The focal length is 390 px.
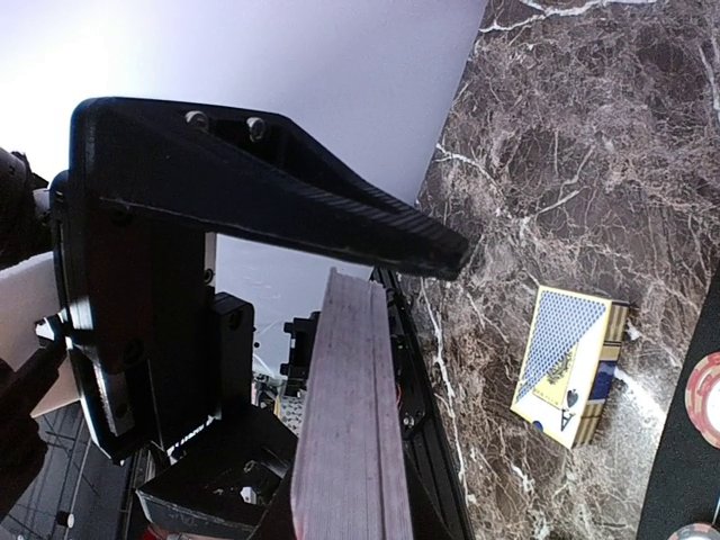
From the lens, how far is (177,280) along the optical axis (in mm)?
108

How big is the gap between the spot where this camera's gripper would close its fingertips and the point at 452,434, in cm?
28.9

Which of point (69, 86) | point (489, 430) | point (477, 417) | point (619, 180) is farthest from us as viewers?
point (69, 86)

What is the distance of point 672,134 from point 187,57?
1.652 ft

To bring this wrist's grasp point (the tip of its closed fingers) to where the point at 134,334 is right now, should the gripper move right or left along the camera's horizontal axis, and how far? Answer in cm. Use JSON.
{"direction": "left", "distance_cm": 6.0}

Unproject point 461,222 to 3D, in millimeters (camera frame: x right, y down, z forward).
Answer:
(119, -51, 395)

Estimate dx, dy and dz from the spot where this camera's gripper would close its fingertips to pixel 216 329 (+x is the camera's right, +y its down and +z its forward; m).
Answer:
(-0.047, -0.032, 0.034)

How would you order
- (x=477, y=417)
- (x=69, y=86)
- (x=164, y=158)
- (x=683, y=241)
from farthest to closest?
(x=69, y=86) > (x=477, y=417) > (x=683, y=241) > (x=164, y=158)

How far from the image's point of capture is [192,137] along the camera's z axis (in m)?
0.067

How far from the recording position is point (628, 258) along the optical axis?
18.6cm

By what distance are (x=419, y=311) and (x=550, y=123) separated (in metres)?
0.271

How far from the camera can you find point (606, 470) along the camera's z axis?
0.170 meters

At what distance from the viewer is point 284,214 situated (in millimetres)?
65

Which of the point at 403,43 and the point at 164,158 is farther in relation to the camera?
the point at 403,43

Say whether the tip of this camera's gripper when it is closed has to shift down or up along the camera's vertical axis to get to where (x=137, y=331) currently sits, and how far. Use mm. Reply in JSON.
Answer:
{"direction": "up", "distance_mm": 35}

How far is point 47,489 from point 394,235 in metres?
4.637

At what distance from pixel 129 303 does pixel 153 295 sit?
0.034 feet

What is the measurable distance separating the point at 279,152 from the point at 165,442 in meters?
0.106

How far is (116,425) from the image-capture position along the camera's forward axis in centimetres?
10.3

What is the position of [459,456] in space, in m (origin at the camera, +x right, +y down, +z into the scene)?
(0.103, 0.173, 0.321)

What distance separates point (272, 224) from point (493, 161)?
1.093ft

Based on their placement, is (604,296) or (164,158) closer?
(164,158)

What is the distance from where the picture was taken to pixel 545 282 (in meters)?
0.259

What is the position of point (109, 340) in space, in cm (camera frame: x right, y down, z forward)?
(-6.2, 1.8, 8.6)

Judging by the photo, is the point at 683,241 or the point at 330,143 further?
the point at 330,143

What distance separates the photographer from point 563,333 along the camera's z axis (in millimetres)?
210

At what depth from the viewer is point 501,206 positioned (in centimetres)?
32.6
